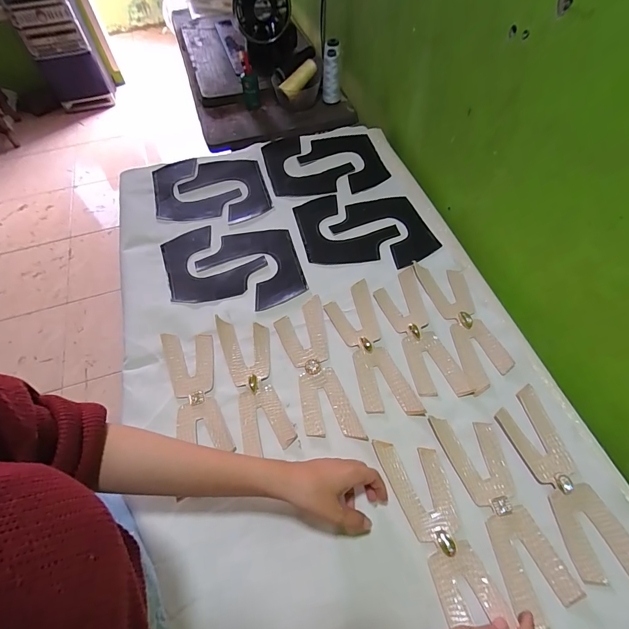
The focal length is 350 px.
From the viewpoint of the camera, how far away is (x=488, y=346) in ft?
1.761

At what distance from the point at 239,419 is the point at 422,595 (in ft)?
0.971

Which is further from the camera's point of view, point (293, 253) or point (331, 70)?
point (331, 70)

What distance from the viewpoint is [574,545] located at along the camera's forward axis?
1.309 ft

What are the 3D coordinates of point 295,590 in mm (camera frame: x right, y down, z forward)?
(-22, 310, 391)

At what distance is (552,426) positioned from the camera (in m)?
0.469

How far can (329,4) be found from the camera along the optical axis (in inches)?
35.99

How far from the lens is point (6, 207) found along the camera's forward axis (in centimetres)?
175.4

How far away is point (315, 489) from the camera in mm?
358

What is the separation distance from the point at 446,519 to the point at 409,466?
0.231ft

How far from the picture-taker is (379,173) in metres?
0.745

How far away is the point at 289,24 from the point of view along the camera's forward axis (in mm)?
878

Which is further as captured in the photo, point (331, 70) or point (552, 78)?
point (331, 70)

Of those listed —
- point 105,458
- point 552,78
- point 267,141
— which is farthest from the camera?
point 267,141

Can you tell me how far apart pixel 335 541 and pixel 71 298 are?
5.134 ft

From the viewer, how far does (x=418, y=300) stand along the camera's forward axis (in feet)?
1.903

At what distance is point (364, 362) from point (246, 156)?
0.554 metres

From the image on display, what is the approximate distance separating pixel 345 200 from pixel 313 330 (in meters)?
0.308

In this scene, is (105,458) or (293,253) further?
(293,253)

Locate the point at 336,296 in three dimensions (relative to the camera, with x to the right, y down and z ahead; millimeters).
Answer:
(37, -30, 590)

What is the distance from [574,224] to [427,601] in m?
0.483

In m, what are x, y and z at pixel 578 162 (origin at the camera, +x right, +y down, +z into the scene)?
(0.328, -0.189, 0.434)

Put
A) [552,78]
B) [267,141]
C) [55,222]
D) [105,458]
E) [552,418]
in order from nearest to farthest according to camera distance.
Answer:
[105,458] → [552,78] → [552,418] → [267,141] → [55,222]
